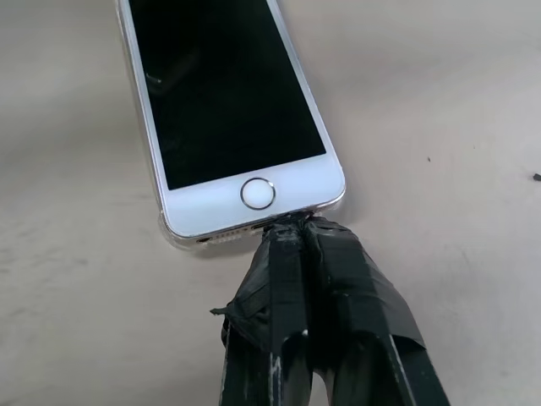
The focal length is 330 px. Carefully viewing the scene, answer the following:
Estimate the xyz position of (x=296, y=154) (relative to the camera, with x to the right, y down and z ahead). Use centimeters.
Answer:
(1.0, -1.6, 10.9)

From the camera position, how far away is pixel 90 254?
0.341 feet

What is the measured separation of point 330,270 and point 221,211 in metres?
0.045

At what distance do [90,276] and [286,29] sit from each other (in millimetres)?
116

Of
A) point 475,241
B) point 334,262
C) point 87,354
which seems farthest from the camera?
point 475,241

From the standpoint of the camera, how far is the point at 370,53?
0.446 feet

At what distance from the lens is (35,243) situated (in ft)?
0.341

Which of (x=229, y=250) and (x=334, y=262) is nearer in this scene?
(x=334, y=262)

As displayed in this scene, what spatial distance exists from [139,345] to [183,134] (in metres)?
0.065

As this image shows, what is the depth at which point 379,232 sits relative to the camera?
11.3 cm

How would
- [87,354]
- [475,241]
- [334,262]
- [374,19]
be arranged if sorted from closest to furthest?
[334,262], [87,354], [475,241], [374,19]

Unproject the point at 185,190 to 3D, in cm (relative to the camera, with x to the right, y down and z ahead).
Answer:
(-2.4, -0.4, 10.1)

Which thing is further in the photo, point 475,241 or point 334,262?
point 475,241

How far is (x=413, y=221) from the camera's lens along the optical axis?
0.116m

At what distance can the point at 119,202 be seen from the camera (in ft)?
0.356

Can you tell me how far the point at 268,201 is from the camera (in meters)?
0.103

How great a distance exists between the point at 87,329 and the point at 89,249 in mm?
24

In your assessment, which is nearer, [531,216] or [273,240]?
[273,240]

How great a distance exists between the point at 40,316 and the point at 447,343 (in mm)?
125

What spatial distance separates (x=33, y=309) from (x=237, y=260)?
6.2 cm

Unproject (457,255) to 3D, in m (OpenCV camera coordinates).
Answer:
(0.066, 0.018, 0.114)

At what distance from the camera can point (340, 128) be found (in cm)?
12.3

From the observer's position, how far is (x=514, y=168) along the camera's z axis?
127 mm
